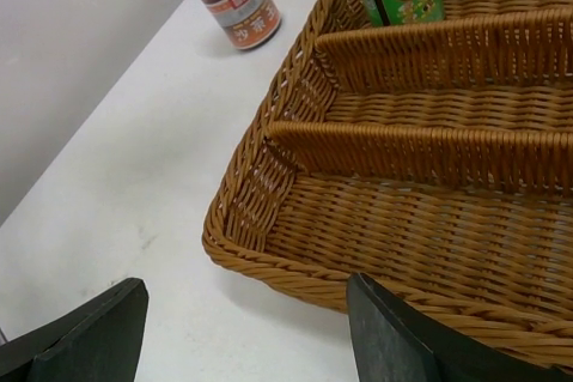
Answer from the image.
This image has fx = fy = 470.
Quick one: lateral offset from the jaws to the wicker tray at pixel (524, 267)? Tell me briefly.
5.8 inches to the right.
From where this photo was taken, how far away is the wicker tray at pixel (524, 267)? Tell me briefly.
9.9 inches from the camera.
